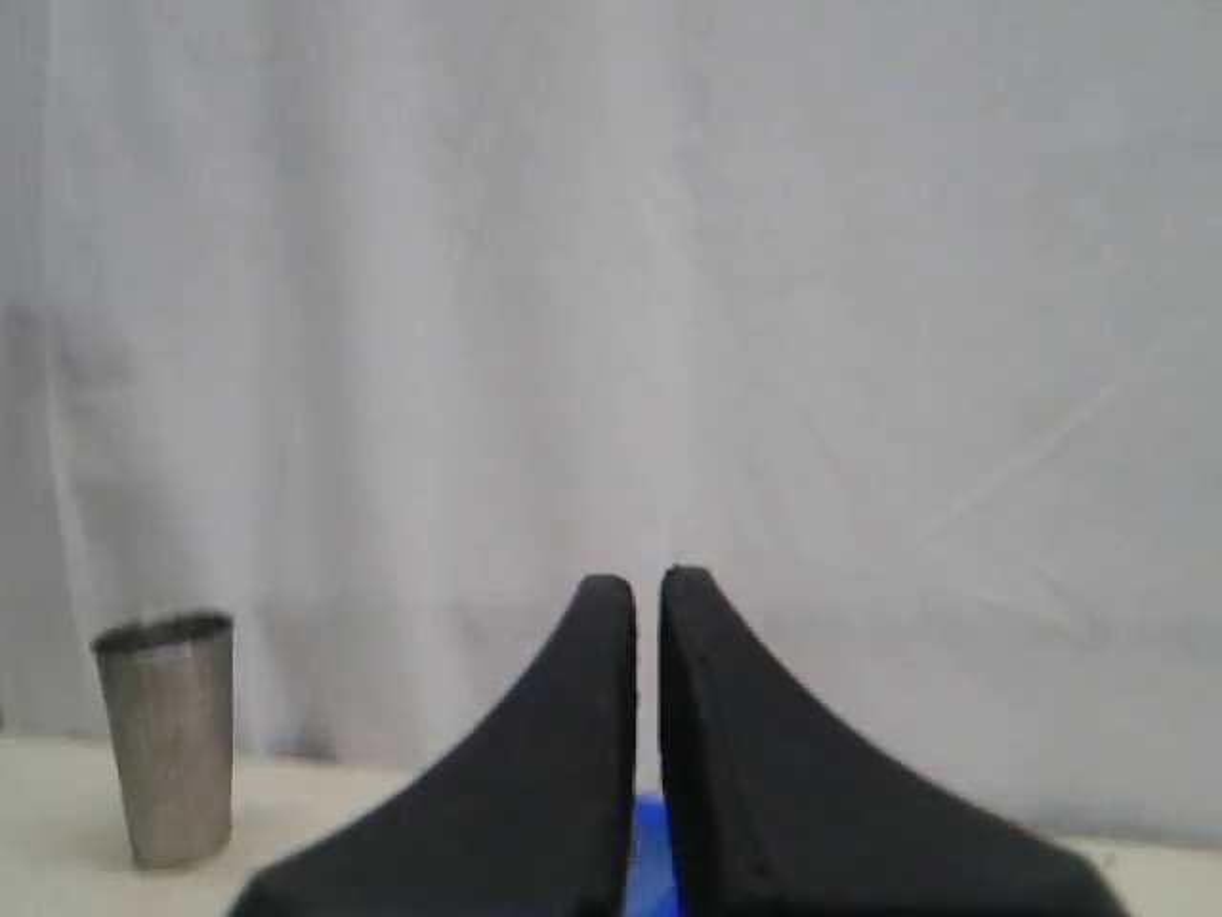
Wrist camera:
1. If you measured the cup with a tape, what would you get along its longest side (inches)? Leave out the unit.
6.8
